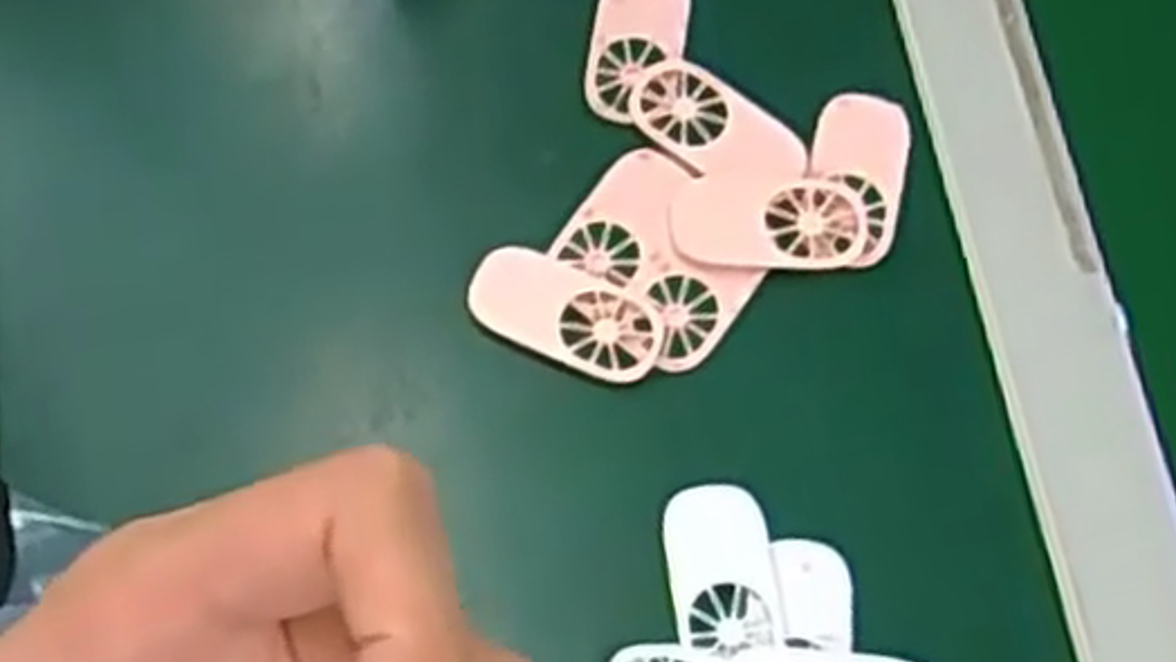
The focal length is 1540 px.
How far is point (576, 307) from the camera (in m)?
0.455
